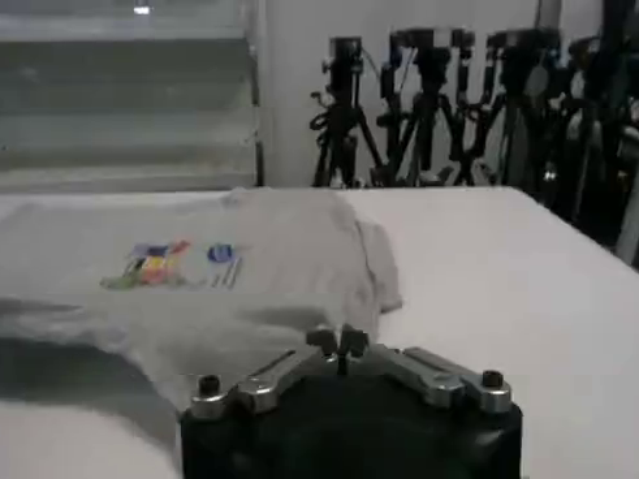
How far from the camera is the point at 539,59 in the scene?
123.8cm

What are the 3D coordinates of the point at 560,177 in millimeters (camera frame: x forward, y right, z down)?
(1341, 759, -194)

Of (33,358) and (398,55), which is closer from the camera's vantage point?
(33,358)

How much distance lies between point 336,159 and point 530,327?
91.3 cm

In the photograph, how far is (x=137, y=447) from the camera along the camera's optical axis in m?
0.279

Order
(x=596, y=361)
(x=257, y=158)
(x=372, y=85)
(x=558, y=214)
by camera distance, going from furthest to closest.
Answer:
(x=372, y=85), (x=558, y=214), (x=257, y=158), (x=596, y=361)

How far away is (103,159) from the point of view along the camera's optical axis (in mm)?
1298

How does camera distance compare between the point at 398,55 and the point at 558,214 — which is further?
the point at 558,214

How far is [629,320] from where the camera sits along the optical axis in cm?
39.8

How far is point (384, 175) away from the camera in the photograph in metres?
1.290

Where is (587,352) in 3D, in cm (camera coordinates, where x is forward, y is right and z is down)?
(35.8, 22.8, 9.5)

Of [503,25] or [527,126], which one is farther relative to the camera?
[503,25]

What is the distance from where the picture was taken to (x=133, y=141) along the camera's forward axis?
1450mm

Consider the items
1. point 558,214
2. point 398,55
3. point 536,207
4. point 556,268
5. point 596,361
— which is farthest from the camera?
point 558,214

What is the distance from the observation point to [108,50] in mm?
1343

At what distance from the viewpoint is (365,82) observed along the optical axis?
1.628 metres

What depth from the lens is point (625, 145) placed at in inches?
48.64

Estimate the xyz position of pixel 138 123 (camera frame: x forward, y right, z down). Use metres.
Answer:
(1.430, -0.595, -0.382)

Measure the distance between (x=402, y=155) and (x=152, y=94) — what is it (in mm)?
823

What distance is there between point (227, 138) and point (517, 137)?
3.071ft

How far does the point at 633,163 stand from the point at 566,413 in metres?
1.297

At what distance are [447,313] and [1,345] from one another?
412mm

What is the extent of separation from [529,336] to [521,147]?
1.100m
